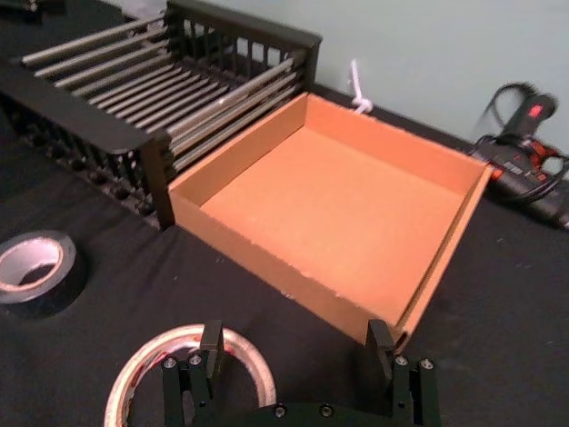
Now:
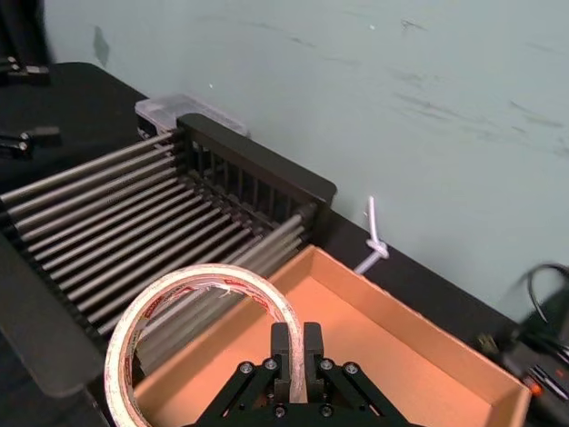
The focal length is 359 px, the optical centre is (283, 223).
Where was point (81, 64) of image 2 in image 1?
out of view
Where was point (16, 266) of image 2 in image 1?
[57, 91]
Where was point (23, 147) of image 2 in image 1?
[34, 10]
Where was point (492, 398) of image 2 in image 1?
[462, 189]
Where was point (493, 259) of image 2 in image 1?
[462, 93]
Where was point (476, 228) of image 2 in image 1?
[446, 65]
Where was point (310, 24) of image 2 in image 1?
out of view
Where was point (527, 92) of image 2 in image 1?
out of view
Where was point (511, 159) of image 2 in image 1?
out of view
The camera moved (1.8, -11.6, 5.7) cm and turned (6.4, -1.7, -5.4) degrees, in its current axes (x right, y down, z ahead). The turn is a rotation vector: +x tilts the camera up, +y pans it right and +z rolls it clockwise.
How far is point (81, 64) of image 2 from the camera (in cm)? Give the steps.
In image 1: out of view, so can't triangulate
Estimated depth ≈ 77.1 cm
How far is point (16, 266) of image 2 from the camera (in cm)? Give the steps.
In image 1: (57, 91)
Lens distortion: small
Without the rotation = (57, 91) rotated by (-6.4, 1.7, 5.4) degrees = (90, 118)
Parallax in y = 118 - 266 = -148 px
Pixels from centre = 118 - 223 = -105 px
Depth = (focal length · move down - pixels from centre · move ahead) / parallax = (359 · (-11.6) - (-105) · 5.7) / (-148) = (-4164.4 - (-598.5)) / (-148) = -3565.9 / (-148) = 24.1 cm
